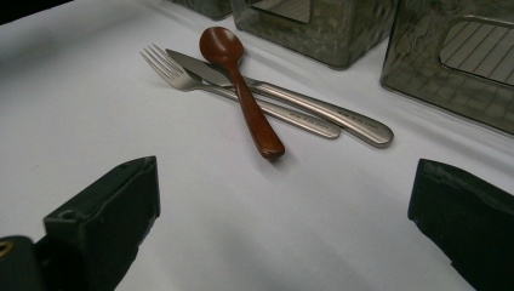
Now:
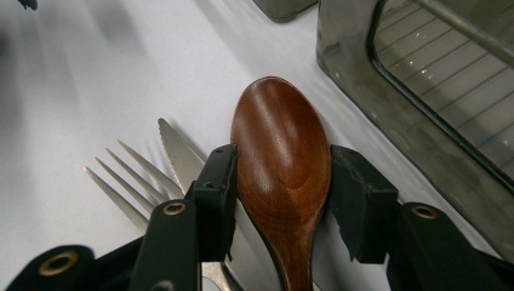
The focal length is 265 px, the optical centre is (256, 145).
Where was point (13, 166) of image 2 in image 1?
[83, 86]
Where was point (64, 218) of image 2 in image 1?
[118, 93]
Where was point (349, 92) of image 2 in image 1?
[249, 29]
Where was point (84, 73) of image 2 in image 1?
[116, 51]
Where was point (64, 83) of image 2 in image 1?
[105, 56]
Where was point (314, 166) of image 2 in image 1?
[235, 43]
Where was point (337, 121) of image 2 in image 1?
[246, 40]
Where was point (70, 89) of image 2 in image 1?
[109, 57]
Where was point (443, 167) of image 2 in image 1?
[280, 33]
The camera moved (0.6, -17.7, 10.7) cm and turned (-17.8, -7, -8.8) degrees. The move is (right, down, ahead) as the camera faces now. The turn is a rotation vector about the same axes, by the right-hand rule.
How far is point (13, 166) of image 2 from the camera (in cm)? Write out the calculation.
In image 1: (83, 86)
Lens distortion: small
With the camera's turn undone = (83, 86) rotated by (17.8, 7, 8.8) degrees = (124, -29)
Disparity in y = -29 - 166 = -195 px
Pixels from centre = -29 - 145 = -174 px
Depth = (focal length × move down - pixels from centre × move ahead) / disparity = (265 × (-17.7) - (-174) × 10.7) / (-195) = (-4690.5 - (-1861.8)) / (-195) = -2828.7 / (-195) = 14.5 cm
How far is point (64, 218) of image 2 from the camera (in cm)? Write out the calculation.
In image 1: (118, 93)
Lens distortion: small
With the camera's turn undone = (118, 93) rotated by (17.8, 7, 8.8) degrees = (159, -16)
Disparity in y = -16 - 218 = -234 px
Pixels from centre = -16 - 145 = -161 px
Depth = (focal length × move down - pixels from centre × move ahead) / disparity = (265 × (-17.7) - (-161) × 10.7) / (-234) = (-4690.5 - (-1722.7)) / (-234) = -2967.8 / (-234) = 12.7 cm
